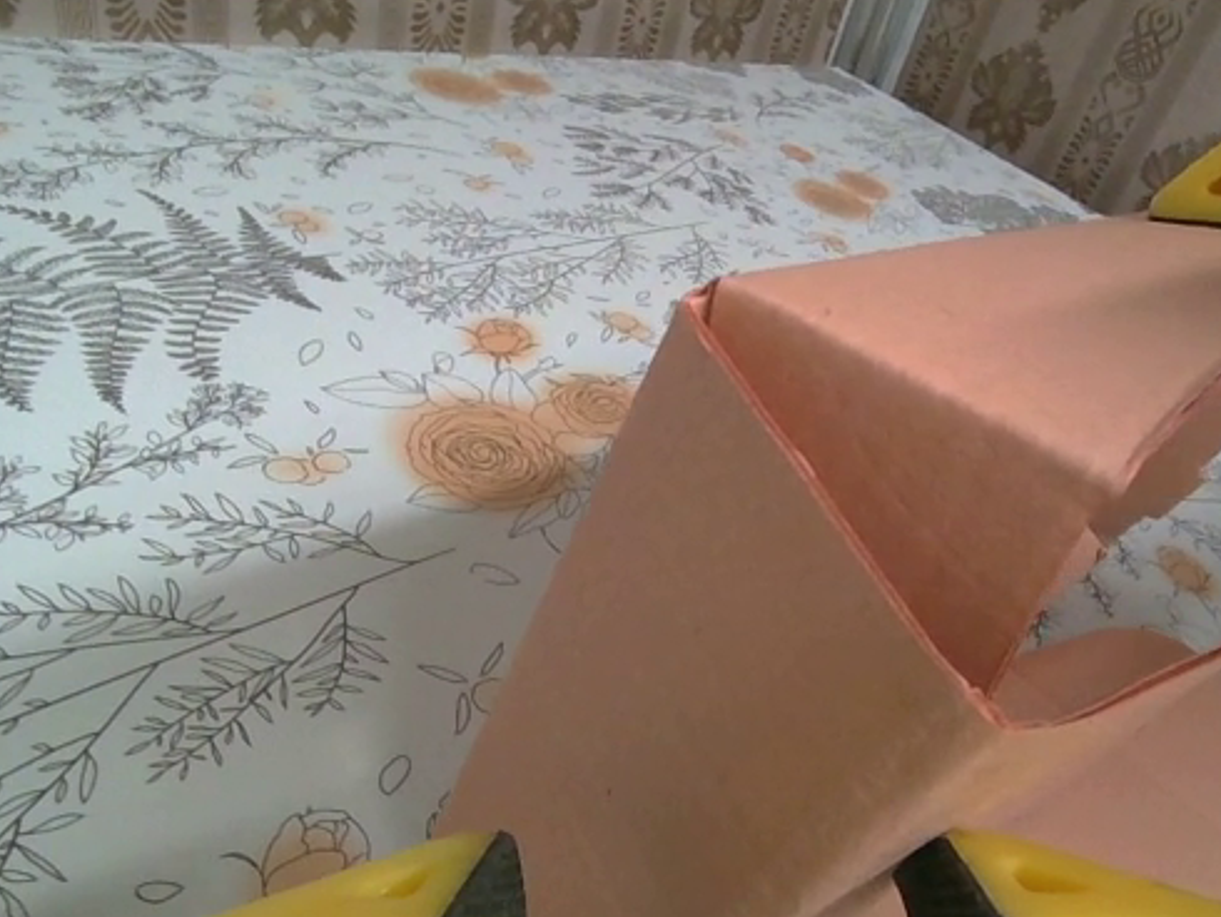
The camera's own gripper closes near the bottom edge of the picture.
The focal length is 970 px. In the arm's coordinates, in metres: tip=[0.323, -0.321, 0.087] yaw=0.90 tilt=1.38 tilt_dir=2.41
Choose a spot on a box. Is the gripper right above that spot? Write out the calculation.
Box: at (766, 671)
Going straight down, the gripper lands at: (717, 877)
Gap right in the picture: about -0.004 m
Gap up in the picture: about 0.003 m
Picture right, in the arm's axes = (cos(yaw), sin(yaw)) = (cos(0.90), sin(0.90)) = (0.622, 0.783)
Picture up, in the arm's axes = (-sin(yaw), cos(yaw)) = (-0.783, 0.622)
Move = gap right * picture right + gap up * picture up = -0.004 * (0.622, 0.783) + 0.003 * (-0.783, 0.622) = (-0.005, -0.001) m
New position = tip + move = (0.323, -0.321) + (-0.005, -0.001) = (0.318, -0.322) m
Distance to move = sqrt((-0.005)^2 + (-0.001)^2) = 0.005 m
Lined up (within 0.02 m)? 0.005 < 0.02, so yes
